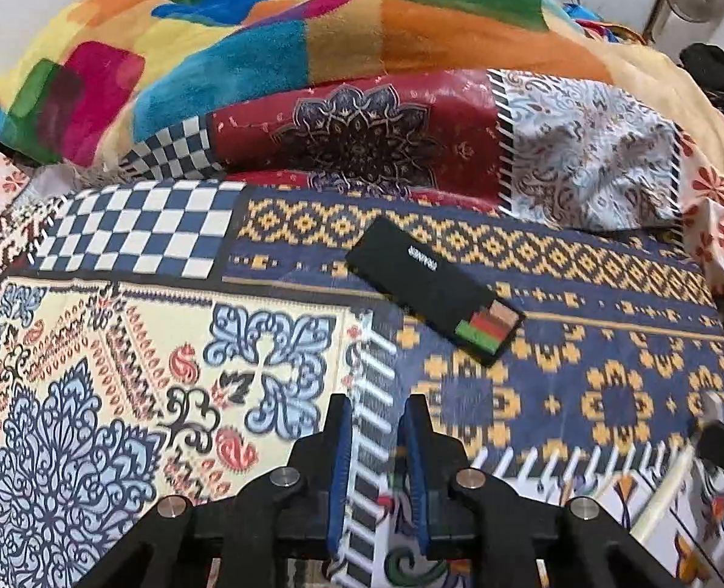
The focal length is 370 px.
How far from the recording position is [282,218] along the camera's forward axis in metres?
0.175

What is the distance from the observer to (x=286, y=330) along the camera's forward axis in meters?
0.144

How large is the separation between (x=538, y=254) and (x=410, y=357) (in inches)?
3.44

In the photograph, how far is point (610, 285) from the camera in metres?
0.162

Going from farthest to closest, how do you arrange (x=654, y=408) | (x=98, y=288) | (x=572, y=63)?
(x=572, y=63) > (x=98, y=288) > (x=654, y=408)

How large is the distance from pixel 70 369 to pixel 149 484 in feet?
0.230

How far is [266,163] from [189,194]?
0.092 meters

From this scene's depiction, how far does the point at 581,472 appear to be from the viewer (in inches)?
4.46

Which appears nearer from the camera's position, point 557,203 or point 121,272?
point 121,272

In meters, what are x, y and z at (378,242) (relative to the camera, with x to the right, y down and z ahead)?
(0.007, -0.022, 0.160)

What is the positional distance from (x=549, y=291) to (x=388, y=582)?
13.9 cm

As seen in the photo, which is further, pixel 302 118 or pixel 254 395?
pixel 302 118

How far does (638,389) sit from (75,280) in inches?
11.28

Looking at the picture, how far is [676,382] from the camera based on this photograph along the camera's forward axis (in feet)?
0.434

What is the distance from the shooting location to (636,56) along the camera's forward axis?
12.54 inches

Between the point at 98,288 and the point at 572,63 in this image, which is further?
the point at 572,63

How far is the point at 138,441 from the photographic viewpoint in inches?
4.58

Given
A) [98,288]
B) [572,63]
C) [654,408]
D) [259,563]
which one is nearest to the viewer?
[259,563]

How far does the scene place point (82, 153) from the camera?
29.5cm

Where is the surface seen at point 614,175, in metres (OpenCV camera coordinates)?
(0.189, -0.092, 0.224)

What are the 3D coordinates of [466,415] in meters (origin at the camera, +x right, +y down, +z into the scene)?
(0.038, 0.044, 0.127)

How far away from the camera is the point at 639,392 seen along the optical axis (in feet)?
0.427

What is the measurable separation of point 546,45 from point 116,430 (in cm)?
37.0
